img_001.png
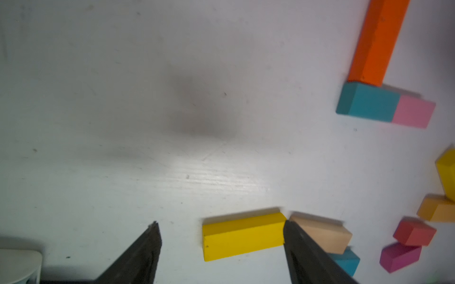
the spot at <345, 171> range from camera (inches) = 7
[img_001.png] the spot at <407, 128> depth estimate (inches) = 8
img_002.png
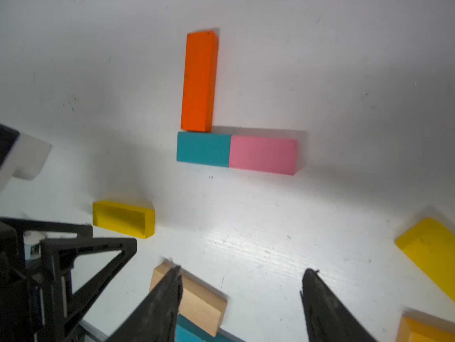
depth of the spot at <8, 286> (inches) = 5
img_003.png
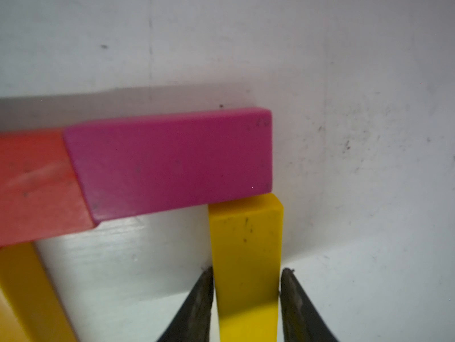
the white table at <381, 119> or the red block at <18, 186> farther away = white table
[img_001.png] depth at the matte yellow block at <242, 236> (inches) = 6
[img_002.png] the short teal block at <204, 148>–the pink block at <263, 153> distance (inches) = 2
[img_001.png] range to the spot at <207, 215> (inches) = 6
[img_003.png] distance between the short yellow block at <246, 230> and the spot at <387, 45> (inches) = 3
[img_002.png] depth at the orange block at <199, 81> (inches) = 7
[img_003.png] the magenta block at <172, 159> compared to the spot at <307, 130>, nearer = magenta block at <172, 159>
